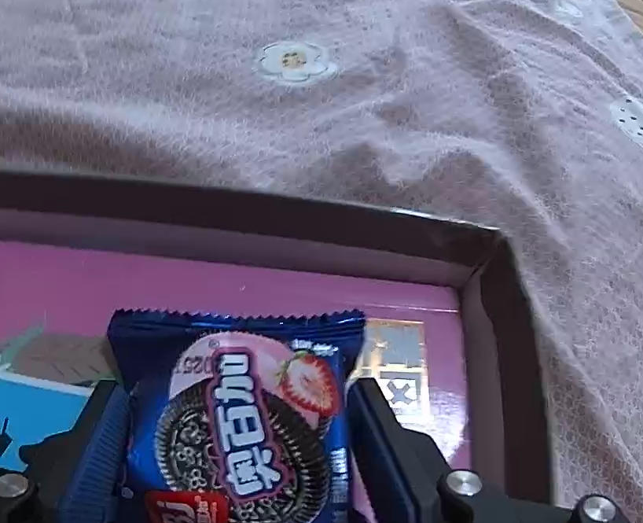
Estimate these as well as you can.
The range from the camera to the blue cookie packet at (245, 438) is 4.0 inches.
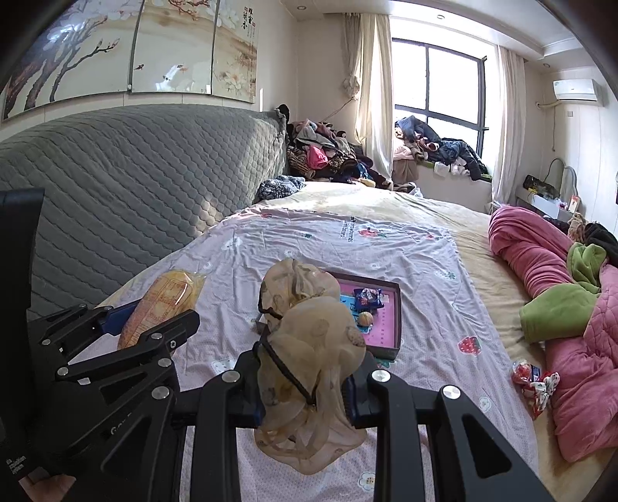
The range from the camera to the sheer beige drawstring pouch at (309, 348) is 3.6 inches.
